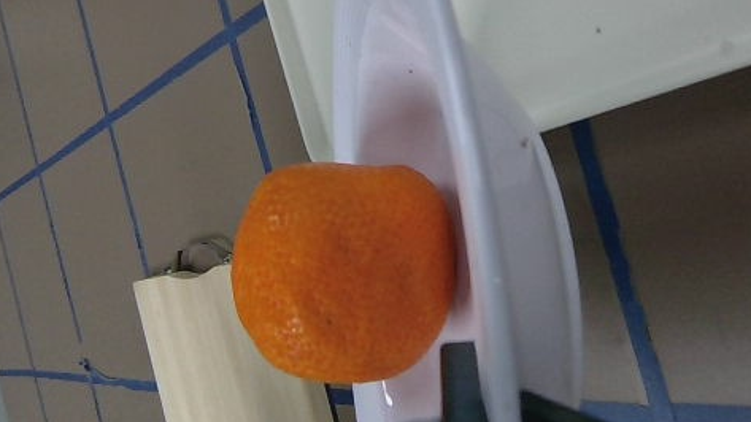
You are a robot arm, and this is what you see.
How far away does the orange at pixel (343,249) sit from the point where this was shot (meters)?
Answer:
0.180 meters
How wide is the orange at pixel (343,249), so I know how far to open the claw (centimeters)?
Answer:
5.6 centimeters
